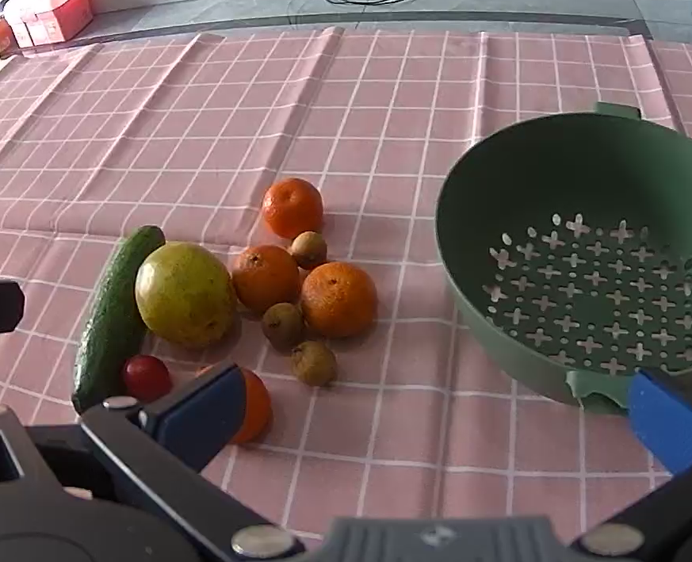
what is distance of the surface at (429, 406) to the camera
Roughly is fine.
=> The camera is 13 in from the surface at (429, 406).
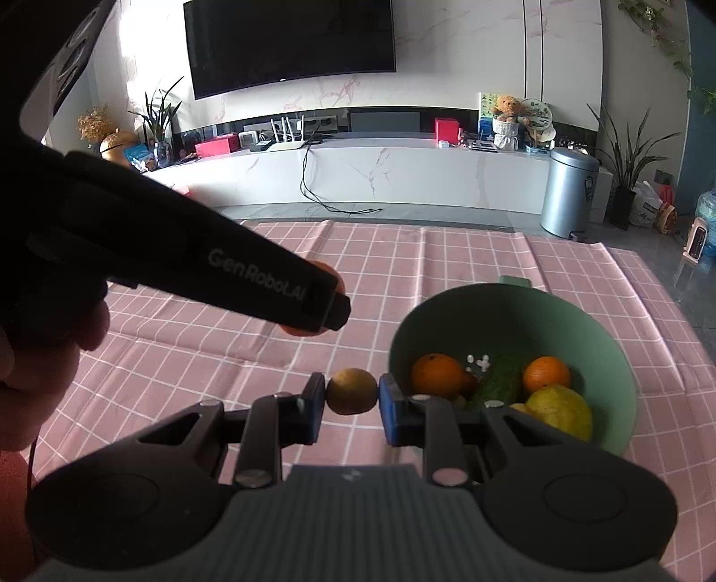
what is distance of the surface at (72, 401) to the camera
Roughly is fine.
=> The camera is 11 in from the surface at (72, 401).
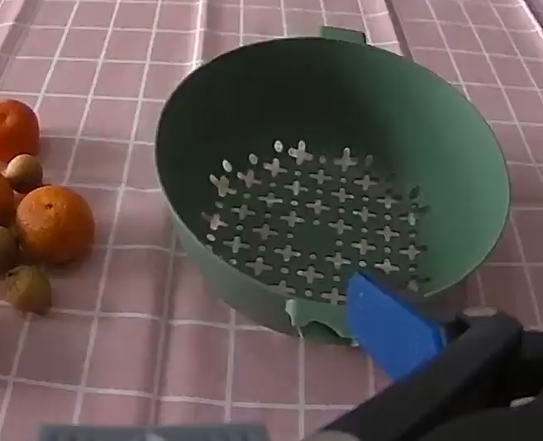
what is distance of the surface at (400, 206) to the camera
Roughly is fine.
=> The camera is 16 in from the surface at (400, 206).
